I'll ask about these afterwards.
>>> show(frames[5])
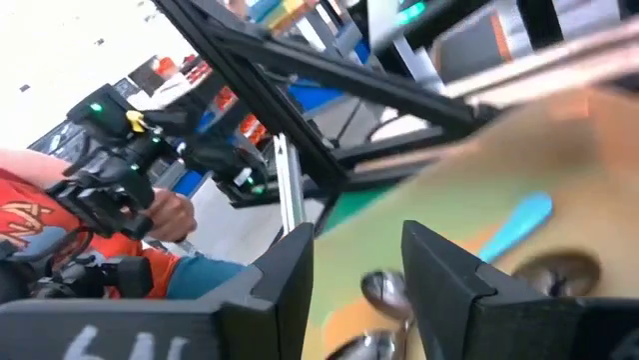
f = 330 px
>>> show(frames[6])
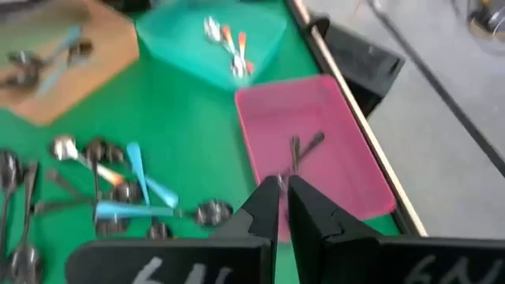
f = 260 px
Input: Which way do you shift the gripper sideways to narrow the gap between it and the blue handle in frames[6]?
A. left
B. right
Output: A.
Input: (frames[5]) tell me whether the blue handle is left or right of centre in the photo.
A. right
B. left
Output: A.
